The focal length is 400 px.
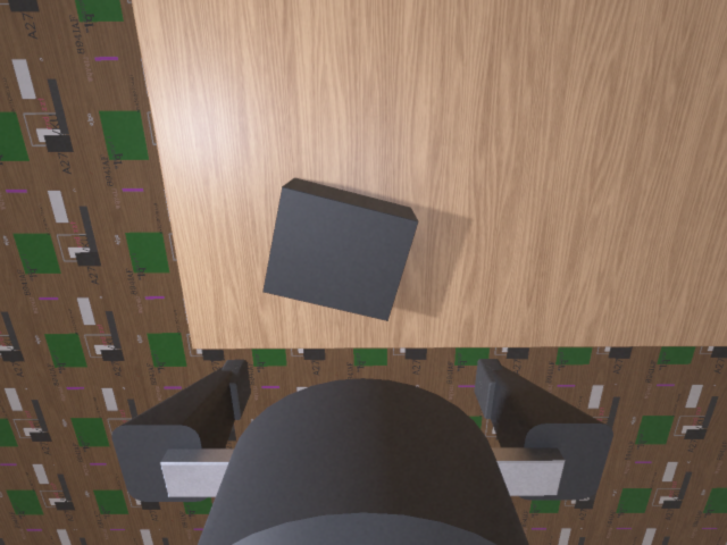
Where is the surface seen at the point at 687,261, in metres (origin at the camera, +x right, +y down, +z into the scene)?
(0.406, -0.014, 0.507)

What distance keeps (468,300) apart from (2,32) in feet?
4.580

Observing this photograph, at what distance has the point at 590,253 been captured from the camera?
504mm

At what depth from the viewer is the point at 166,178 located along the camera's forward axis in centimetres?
47.6

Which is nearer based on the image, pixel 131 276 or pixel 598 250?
pixel 598 250

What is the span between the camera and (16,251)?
50.43 inches

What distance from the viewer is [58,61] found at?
1.097 meters

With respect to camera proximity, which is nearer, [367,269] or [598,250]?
[367,269]

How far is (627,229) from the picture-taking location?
0.494m

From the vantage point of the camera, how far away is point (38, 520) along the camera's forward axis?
1.679 metres

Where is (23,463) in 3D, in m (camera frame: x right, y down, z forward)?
(-1.325, 0.746, 1.576)

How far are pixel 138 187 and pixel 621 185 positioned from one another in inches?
48.56

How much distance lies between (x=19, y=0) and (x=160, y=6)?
3.363ft

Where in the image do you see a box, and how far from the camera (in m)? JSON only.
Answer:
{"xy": [339, 249], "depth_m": 0.423}

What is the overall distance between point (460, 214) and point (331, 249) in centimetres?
17.1

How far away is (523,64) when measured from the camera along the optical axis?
1.420 feet

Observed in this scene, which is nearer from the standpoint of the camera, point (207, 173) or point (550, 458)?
point (550, 458)

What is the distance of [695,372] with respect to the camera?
1.420m
